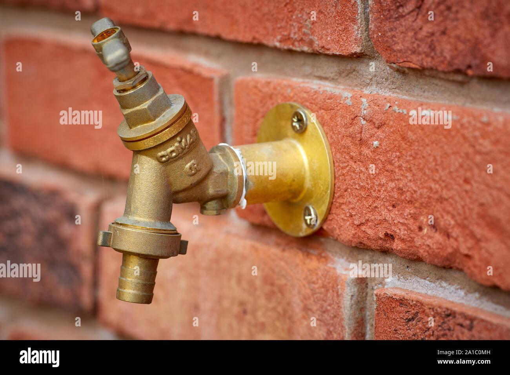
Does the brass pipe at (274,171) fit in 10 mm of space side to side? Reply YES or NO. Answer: NO
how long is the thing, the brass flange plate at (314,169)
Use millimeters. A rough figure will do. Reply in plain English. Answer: It measures roughly 59 mm.
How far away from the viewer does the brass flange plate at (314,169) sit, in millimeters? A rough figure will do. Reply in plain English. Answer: About 370 mm from the camera.
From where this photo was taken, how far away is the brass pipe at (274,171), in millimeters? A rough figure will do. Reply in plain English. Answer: That's 364 mm.
